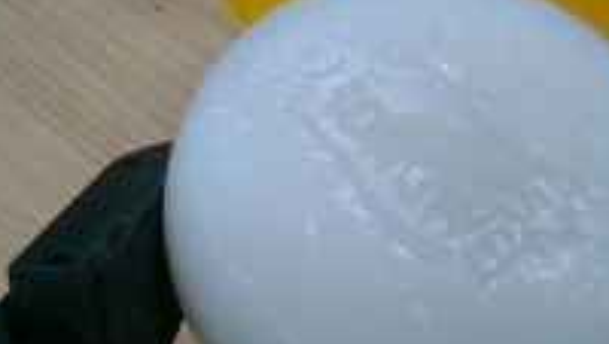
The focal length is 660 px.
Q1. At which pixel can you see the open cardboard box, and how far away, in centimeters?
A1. not in the image

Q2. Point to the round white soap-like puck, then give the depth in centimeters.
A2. 433,220, 7 cm

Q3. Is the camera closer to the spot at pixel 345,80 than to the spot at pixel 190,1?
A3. yep

